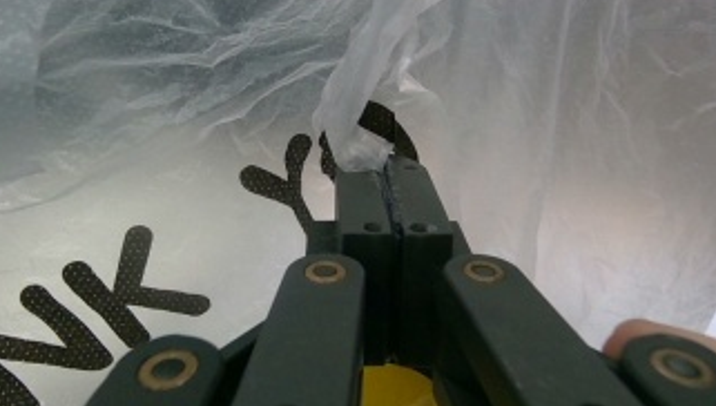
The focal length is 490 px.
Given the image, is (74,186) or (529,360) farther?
(74,186)

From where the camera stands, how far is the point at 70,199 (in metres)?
0.142

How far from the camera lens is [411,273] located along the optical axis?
8.3cm

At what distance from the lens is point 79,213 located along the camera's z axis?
0.145 m

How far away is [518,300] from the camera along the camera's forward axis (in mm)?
68

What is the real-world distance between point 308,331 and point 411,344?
0.030 metres

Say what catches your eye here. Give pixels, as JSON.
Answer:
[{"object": "plastic bag", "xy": [369, 123]}]

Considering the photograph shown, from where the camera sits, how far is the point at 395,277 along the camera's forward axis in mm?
86

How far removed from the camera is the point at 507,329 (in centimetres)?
6.2

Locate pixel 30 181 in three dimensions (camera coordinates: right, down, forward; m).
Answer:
(-0.091, -0.006, 0.132)

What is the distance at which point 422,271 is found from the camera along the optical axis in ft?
0.272

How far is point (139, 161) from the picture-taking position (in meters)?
0.152

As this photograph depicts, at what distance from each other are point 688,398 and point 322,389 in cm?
3.9

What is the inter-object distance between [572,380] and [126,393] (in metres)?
0.049

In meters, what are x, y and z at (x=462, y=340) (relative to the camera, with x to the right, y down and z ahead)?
(0.014, 0.019, 0.067)
